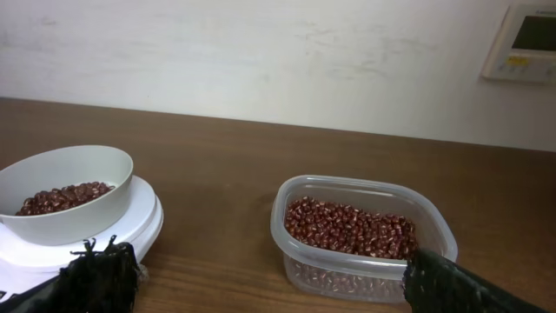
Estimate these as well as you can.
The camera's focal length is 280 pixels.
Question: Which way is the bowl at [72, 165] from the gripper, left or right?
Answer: Left

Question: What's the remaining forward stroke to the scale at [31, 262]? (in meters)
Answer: 0.110 meters

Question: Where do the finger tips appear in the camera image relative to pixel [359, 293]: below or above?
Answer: Above

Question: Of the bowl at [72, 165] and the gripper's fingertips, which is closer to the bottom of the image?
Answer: The gripper's fingertips

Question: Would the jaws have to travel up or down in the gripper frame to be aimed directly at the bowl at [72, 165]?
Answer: Down

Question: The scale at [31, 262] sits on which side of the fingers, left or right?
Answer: Left

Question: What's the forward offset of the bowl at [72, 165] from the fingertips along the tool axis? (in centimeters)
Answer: 20.8 centimeters

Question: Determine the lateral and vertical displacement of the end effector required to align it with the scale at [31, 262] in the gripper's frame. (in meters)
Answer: Left by 0.213 meters; down by 0.114 meters

